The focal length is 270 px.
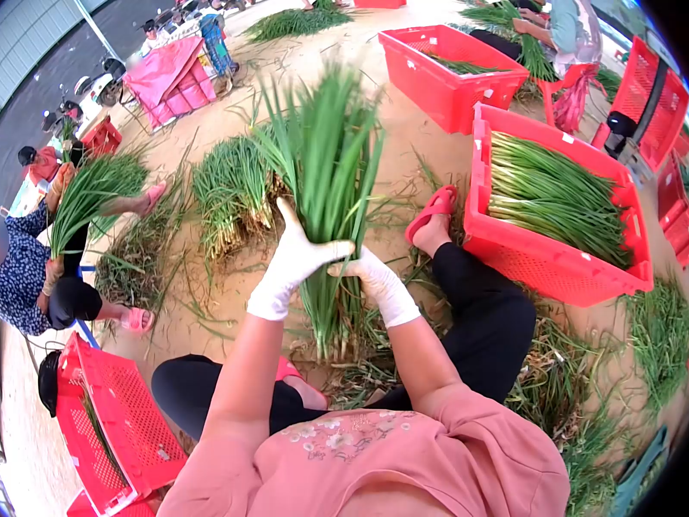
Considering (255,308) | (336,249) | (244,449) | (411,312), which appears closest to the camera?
(244,449)

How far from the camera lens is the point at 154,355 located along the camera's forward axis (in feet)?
2.53

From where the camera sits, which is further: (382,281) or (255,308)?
(382,281)

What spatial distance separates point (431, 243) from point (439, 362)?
1.413 ft

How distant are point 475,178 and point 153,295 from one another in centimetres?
117.0

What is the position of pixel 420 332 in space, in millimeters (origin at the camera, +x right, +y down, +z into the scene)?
(118, 112, 384)

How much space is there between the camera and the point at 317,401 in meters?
0.60

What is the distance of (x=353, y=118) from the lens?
0.33 metres

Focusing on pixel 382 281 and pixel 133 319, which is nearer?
pixel 382 281

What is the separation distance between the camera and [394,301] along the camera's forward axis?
41.2 centimetres

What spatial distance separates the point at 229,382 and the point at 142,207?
1.22m

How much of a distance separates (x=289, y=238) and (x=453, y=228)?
611 mm

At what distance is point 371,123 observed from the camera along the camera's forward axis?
34.8 cm

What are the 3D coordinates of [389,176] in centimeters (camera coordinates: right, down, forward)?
(16.9, -29.7, 93.0)

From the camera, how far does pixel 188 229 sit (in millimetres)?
969

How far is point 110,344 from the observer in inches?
31.57

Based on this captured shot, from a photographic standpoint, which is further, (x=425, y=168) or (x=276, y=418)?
(x=425, y=168)

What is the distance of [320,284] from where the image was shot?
403 millimetres

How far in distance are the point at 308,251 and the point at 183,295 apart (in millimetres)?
757

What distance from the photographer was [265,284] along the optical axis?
33.3 cm

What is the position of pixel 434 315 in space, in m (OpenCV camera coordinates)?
(0.254, 0.158, 0.706)

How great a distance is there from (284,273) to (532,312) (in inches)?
18.07

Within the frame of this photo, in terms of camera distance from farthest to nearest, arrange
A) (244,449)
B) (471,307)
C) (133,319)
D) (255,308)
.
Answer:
(133,319) → (471,307) → (255,308) → (244,449)
